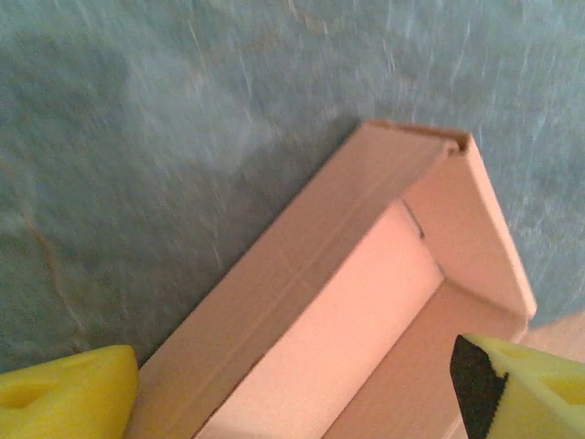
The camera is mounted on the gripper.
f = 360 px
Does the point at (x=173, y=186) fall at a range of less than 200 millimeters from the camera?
yes
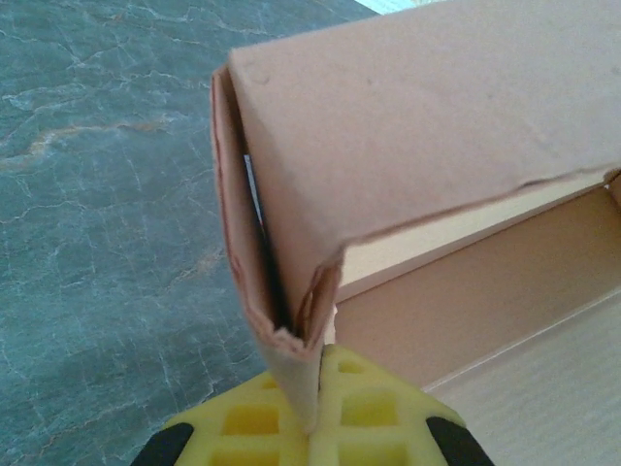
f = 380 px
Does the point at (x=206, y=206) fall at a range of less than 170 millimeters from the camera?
no
